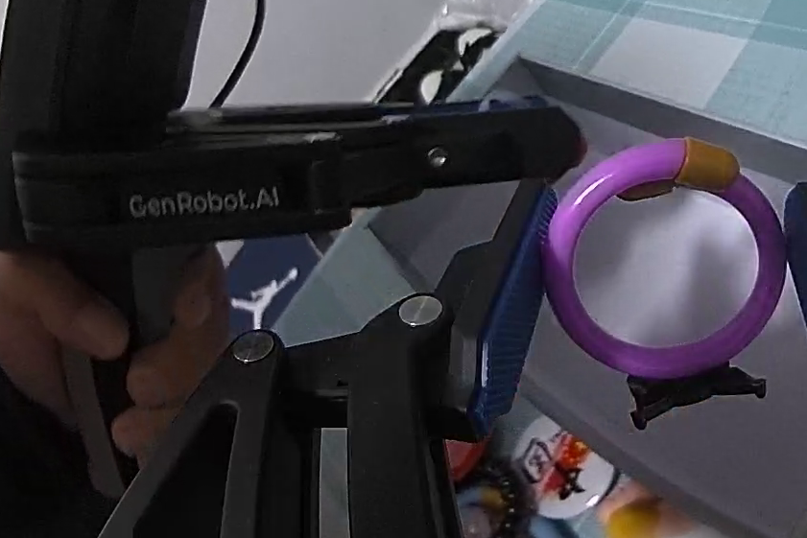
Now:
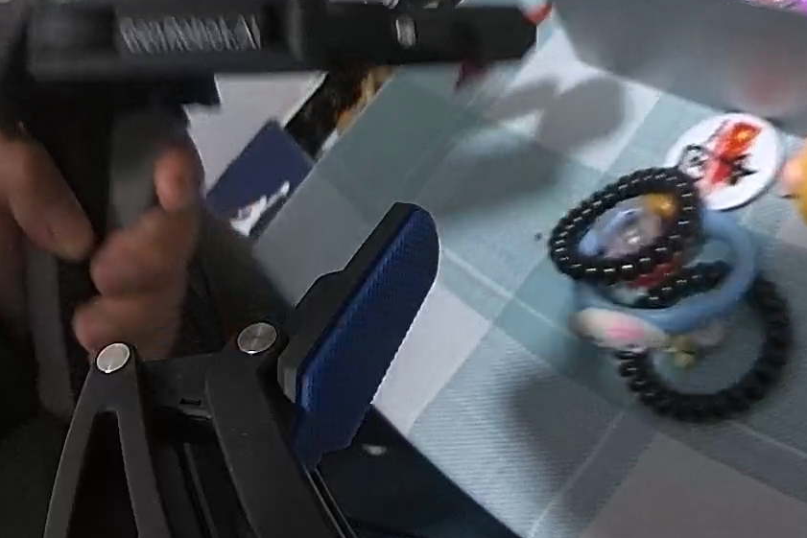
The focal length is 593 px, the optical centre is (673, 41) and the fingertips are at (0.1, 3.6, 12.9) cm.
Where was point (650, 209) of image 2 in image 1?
[487, 498]
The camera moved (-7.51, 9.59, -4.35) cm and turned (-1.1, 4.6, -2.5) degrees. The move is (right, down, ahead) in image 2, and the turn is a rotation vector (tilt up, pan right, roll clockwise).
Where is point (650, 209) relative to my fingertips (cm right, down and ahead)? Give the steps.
In image 1: (487, 498)
Lens distortion: too large to triangulate
Depth by eye ≈ 19.0 cm
Right of the camera ≈ -0.8 cm
Down from the camera ≈ 5.6 cm
Offset = (right, down, depth) - fingertips = (-0.8, 5.6, 19.0) - (0.1, 3.6, 12.9) = (-0.9, 2.0, 6.1) cm
Between the fingers? no
